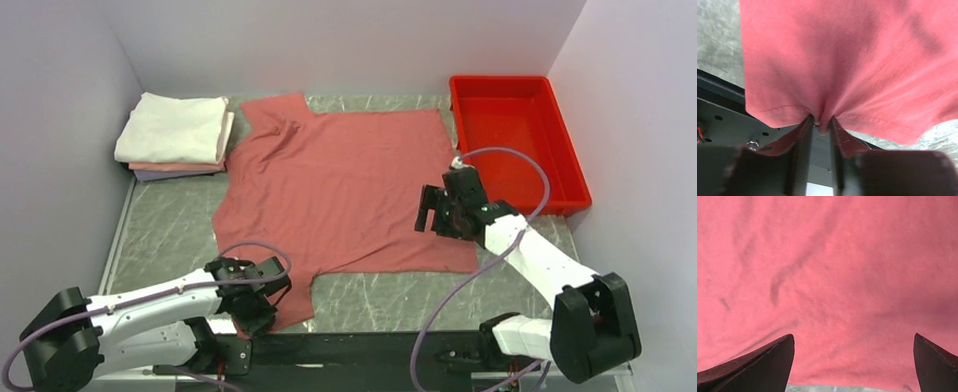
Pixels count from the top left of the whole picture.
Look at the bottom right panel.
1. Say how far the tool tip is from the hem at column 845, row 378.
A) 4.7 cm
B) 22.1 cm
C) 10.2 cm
C
